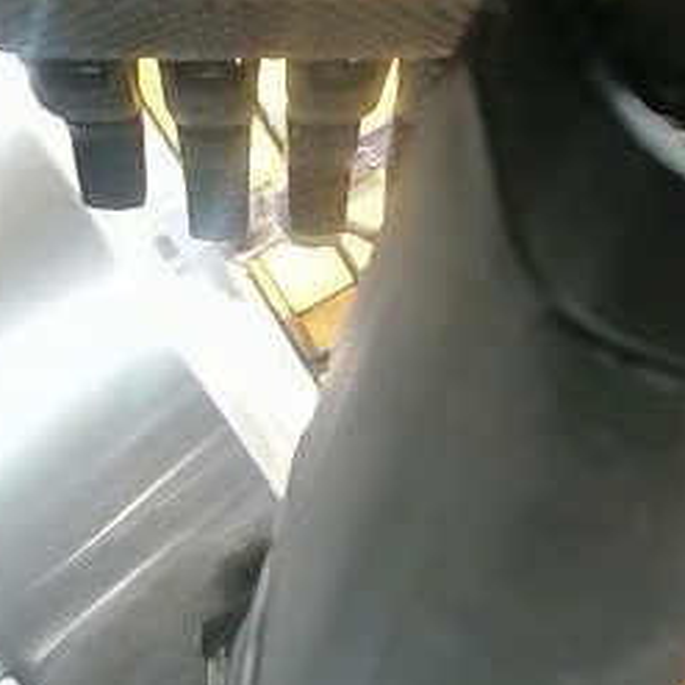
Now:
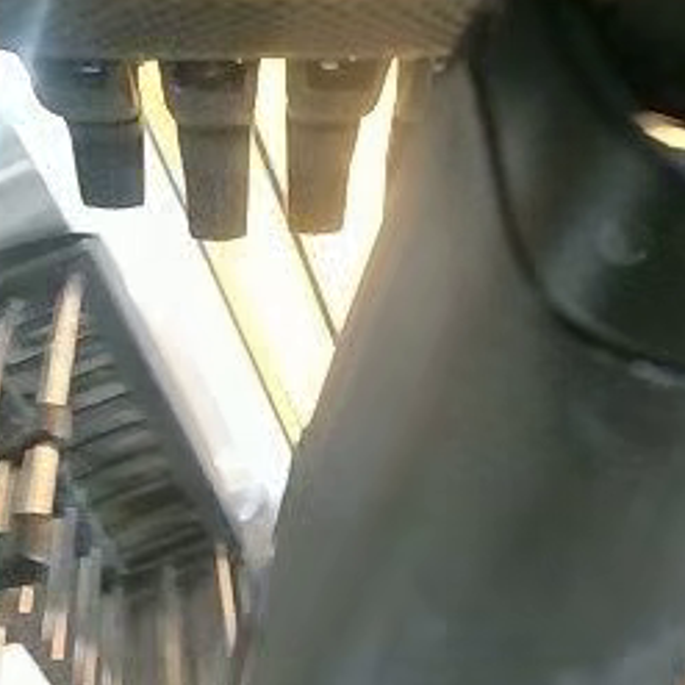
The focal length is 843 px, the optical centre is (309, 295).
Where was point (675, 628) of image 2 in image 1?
on the gripper
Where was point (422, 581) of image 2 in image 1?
on the gripper
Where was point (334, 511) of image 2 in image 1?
on the gripper
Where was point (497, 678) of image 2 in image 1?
on the gripper
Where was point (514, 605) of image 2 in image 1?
on the gripper
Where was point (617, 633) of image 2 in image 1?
on the gripper
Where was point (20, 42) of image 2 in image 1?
on the gripper
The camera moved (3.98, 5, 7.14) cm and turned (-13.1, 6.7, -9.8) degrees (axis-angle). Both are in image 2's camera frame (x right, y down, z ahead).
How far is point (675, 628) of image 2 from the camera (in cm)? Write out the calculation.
In image 1: it moves with the camera, so can't triangulate
Depth by eye ≈ 6.2 cm
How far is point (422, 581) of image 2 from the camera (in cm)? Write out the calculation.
In image 1: it moves with the camera, so can't triangulate
Depth by eye ≈ 6.6 cm
